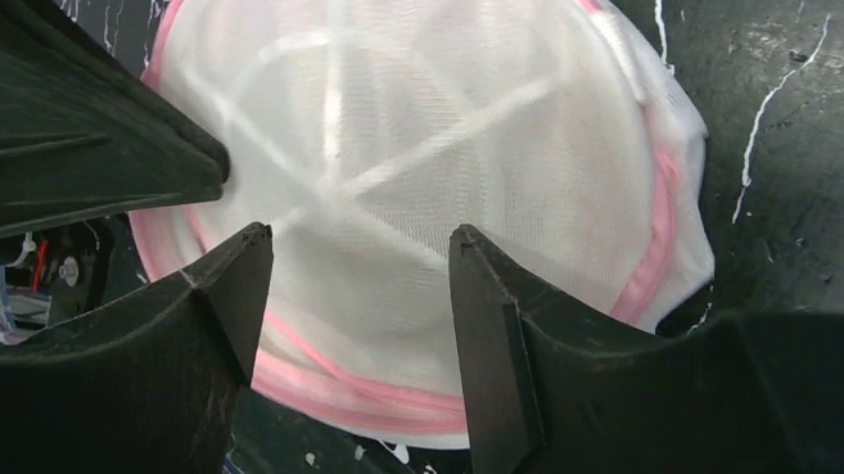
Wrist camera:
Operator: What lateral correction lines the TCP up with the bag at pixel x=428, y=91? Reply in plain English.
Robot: That's 0.7 inches right.
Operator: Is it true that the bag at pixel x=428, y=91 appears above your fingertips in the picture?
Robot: Yes.
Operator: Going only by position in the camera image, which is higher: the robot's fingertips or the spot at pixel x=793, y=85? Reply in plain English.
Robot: The spot at pixel x=793, y=85 is higher in the camera image.
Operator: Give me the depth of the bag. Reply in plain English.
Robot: Its depth is about 5.6 inches.
